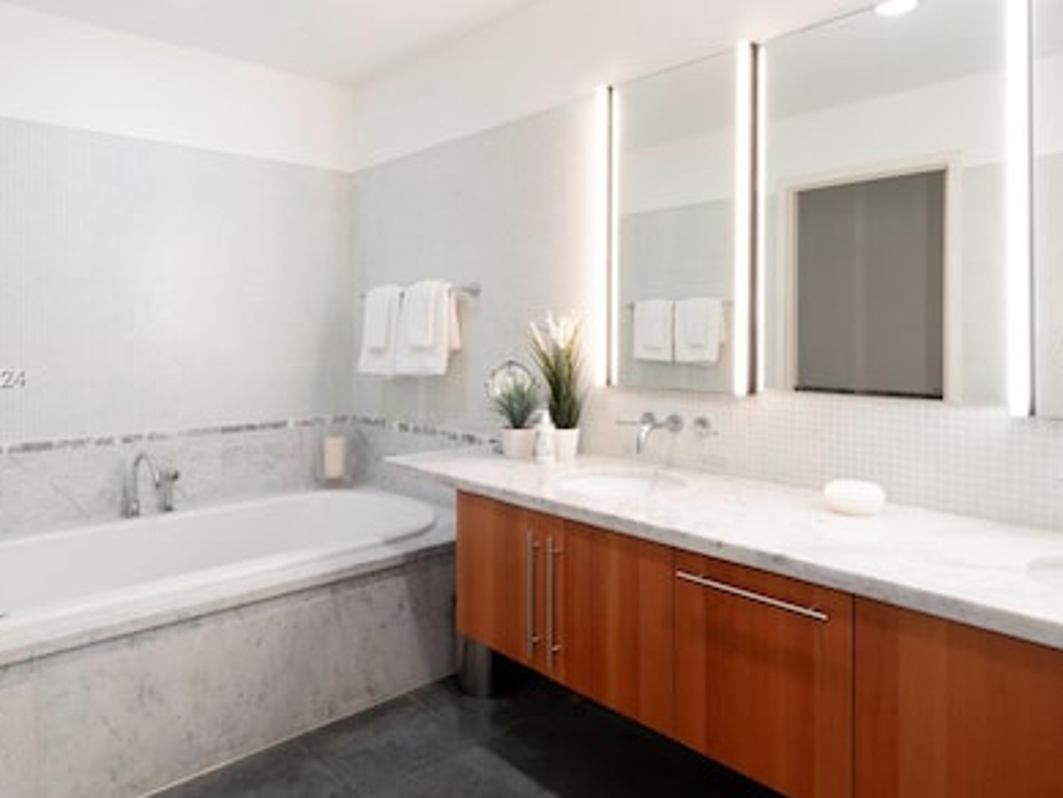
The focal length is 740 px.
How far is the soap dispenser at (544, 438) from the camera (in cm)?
246.9
